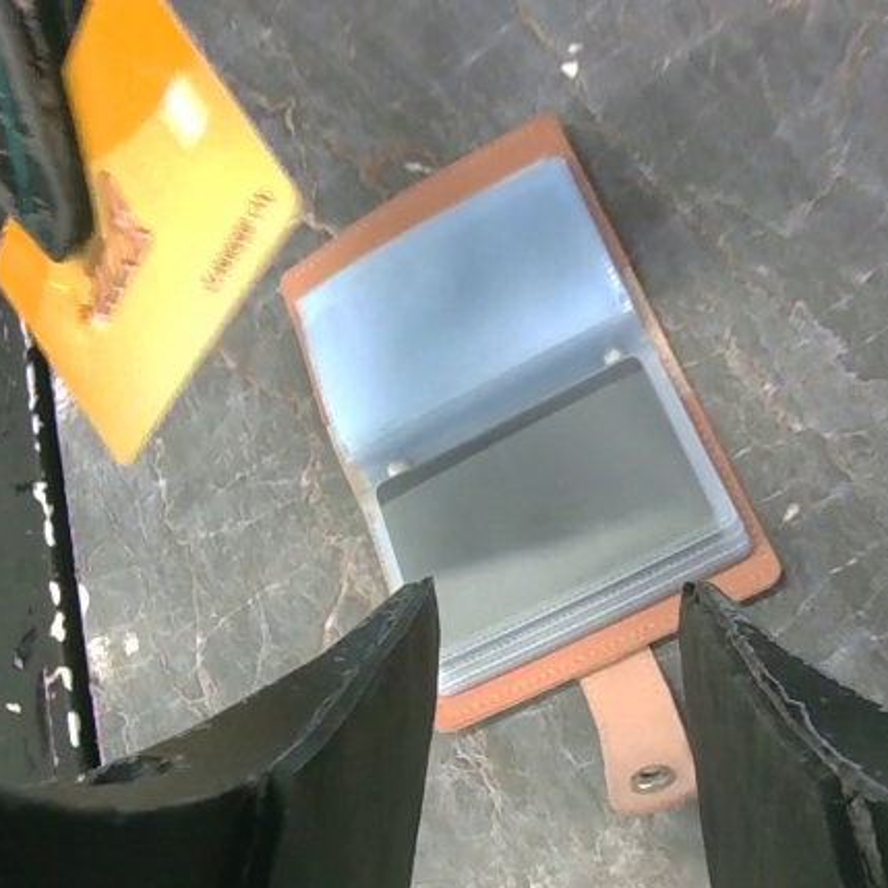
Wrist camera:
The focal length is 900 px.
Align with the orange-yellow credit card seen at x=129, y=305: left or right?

left

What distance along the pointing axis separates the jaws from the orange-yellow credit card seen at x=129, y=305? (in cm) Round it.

5 cm

